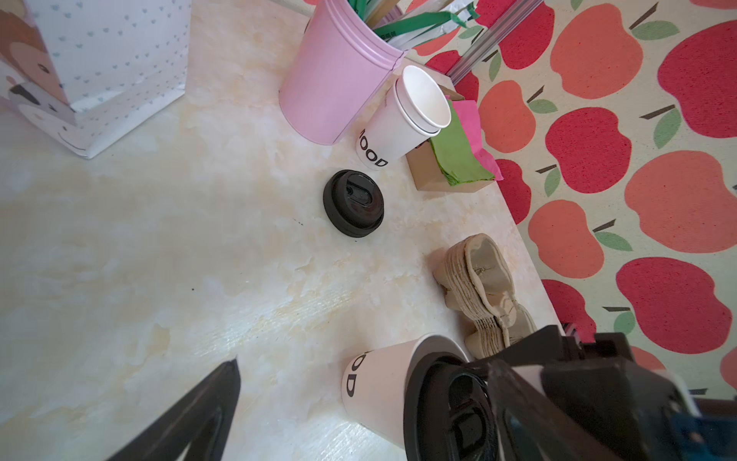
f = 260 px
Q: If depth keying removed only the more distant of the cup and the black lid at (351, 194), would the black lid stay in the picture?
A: no
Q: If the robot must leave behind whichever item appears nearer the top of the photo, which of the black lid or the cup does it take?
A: the cup
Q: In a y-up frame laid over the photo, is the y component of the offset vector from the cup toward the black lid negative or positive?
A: positive
